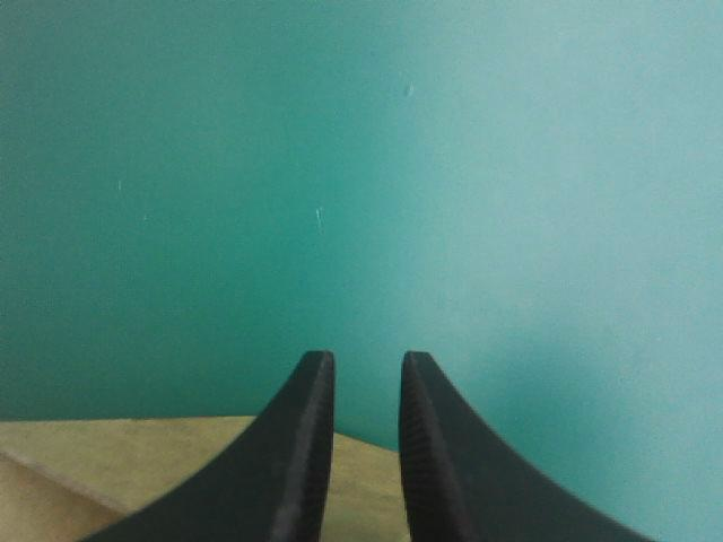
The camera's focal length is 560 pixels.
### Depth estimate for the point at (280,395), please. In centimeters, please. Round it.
10cm

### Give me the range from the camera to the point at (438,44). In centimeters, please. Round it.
34cm

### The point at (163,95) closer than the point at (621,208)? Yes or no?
no

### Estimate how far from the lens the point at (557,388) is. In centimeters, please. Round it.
28cm

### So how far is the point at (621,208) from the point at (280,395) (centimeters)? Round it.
24cm

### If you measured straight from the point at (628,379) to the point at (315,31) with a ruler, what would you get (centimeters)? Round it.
27cm

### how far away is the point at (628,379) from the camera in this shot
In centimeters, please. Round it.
27cm

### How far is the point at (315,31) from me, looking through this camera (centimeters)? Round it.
37cm

